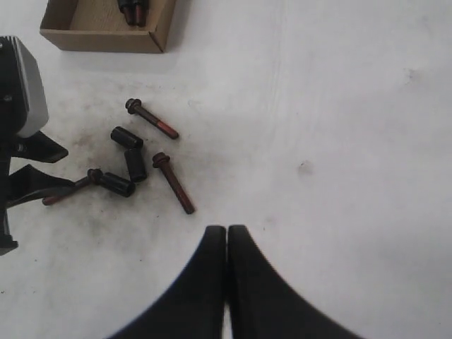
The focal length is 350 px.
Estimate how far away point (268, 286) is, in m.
0.08
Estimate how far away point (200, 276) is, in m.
0.08
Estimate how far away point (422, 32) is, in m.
0.38
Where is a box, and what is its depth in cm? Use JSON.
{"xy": [106, 40], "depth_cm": 42.8}
